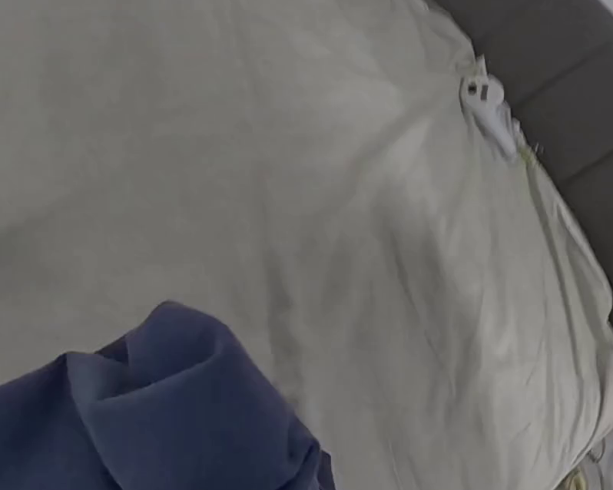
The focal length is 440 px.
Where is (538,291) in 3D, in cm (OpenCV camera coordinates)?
(28.5, 4.3, 48.8)

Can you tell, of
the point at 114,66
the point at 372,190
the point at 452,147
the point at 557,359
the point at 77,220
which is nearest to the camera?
the point at 77,220

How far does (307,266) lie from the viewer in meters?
0.290

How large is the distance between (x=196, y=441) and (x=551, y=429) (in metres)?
0.420

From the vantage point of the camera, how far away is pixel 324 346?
0.265 meters

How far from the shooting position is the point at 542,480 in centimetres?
34.4

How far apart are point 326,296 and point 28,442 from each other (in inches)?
7.90

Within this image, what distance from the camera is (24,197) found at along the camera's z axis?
202mm

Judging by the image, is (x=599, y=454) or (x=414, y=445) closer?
(x=414, y=445)

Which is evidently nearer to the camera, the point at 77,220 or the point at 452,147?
the point at 77,220

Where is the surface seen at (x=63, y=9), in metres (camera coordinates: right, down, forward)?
(-0.186, -0.205, 0.293)

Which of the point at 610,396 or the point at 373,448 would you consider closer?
the point at 373,448

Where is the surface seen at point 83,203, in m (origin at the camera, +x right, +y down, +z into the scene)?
(-0.121, -0.028, 0.220)

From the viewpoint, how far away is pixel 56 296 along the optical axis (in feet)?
0.615

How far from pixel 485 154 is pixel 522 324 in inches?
10.09

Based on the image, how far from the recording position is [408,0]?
0.767 metres

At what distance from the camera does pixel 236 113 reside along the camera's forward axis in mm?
328

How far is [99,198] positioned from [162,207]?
3.7cm

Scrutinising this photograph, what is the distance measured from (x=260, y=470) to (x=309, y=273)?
18.6cm

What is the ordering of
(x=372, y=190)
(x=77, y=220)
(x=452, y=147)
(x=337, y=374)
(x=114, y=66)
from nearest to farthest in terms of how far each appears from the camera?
(x=77, y=220)
(x=337, y=374)
(x=114, y=66)
(x=372, y=190)
(x=452, y=147)

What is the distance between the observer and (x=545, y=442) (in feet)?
1.200

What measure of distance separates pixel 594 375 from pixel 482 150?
0.339 meters

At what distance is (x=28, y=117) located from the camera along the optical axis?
228 mm
